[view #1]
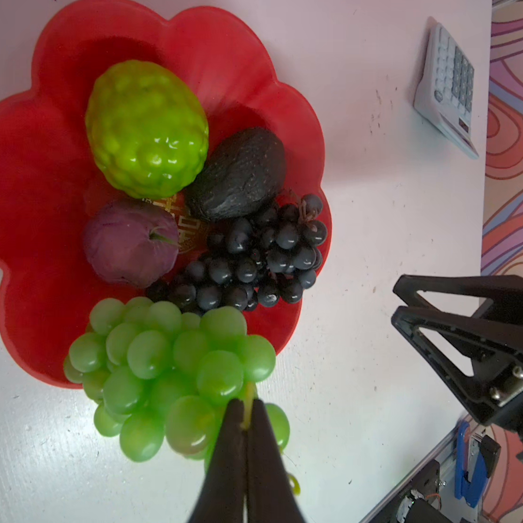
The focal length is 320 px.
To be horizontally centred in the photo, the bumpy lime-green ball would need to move right.
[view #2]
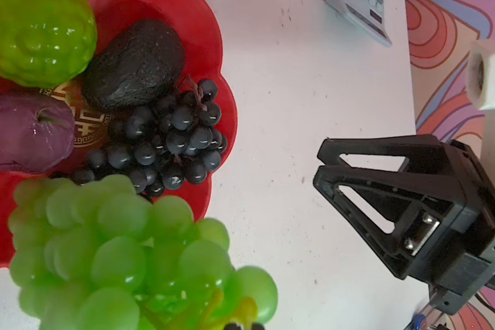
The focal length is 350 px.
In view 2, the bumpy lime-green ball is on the left.
